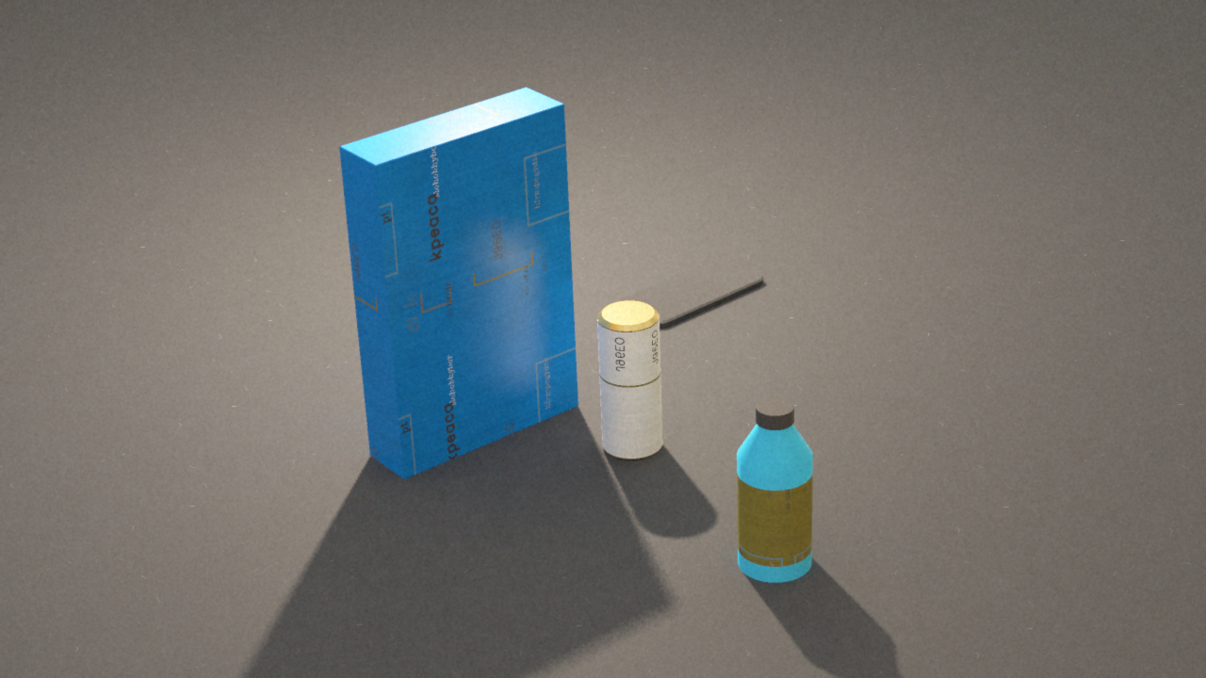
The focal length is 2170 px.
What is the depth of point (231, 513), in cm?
184.3
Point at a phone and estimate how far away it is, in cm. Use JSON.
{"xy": [696, 290], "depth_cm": 216.6}
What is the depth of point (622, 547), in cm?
177.5
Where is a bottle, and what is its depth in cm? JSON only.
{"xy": [774, 496], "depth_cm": 168.5}
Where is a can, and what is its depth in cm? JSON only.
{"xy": [630, 380], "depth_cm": 185.4}
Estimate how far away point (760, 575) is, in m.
1.723
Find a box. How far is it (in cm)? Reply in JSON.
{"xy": [462, 278], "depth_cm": 184.2}
